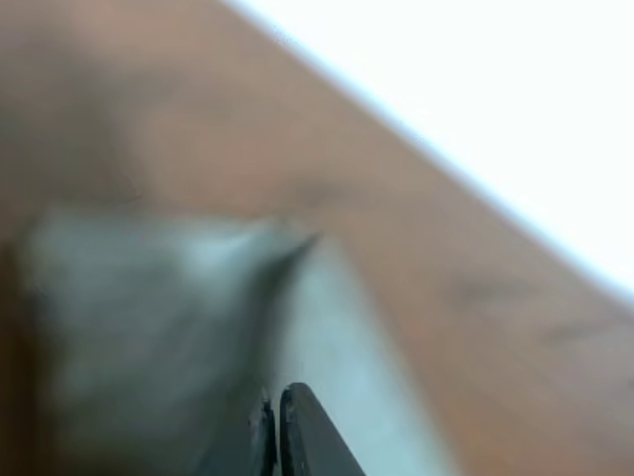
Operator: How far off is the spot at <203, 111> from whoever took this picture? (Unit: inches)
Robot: 7.8
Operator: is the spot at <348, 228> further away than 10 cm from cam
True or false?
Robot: True.
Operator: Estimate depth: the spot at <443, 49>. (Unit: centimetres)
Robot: 25.7
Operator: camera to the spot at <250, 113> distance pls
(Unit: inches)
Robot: 8.6
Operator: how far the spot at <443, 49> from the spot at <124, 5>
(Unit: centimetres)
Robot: 15.2
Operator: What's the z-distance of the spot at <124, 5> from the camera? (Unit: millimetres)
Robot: 190
